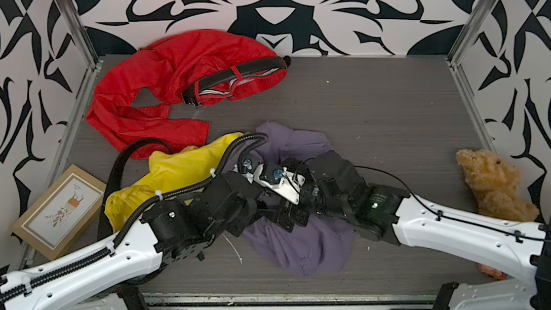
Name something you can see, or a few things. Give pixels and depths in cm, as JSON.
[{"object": "purple trousers", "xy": [322, 243], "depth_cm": 79.1}, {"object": "framed picture", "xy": [58, 215], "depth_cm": 89.5}, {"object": "black belt in red trousers", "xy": [191, 95], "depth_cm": 103.1}, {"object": "brown teddy bear", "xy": [494, 181], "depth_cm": 87.7}]
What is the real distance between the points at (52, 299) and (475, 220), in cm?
53.0
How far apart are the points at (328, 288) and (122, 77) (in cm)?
71.5
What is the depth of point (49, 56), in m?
1.039
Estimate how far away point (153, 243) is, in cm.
51.3
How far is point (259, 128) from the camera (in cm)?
98.5
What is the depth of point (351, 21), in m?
1.163
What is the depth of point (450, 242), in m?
0.513
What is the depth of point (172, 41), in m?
1.158
